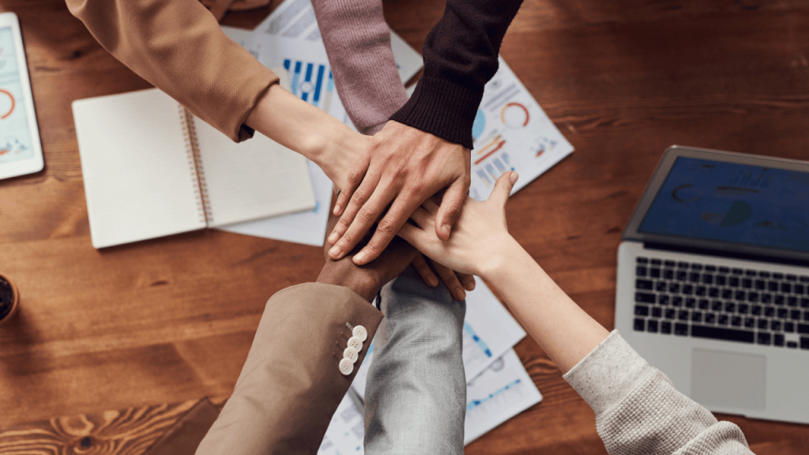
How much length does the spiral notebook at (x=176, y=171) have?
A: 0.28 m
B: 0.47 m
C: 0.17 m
A

